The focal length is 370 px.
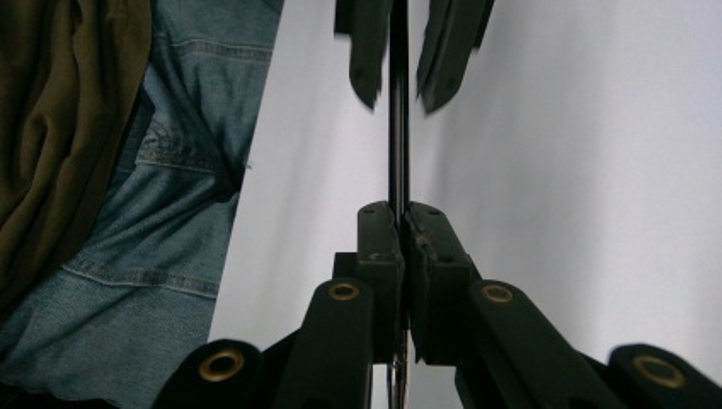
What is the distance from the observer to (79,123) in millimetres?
229

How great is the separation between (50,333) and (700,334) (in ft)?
1.311

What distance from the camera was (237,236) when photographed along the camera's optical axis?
0.617 ft

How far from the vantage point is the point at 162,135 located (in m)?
0.268

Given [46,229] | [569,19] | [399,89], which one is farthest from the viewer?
[46,229]

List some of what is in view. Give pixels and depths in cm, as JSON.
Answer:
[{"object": "rod", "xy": [397, 128], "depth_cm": 9.5}]

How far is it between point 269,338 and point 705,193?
248mm

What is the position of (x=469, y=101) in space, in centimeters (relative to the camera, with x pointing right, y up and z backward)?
(6.0, 5.7, -20.4)

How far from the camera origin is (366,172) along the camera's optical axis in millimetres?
196

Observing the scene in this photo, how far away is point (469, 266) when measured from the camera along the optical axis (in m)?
0.071

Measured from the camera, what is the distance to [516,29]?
0.697 feet

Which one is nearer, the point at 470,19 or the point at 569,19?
the point at 470,19

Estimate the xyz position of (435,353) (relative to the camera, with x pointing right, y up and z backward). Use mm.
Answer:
(15, -31, -76)

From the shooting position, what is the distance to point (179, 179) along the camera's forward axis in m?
0.283

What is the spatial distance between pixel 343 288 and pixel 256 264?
0.416 ft

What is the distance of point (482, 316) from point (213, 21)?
13.04 inches

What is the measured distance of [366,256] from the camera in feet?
0.246

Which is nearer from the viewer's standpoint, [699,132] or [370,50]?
[370,50]
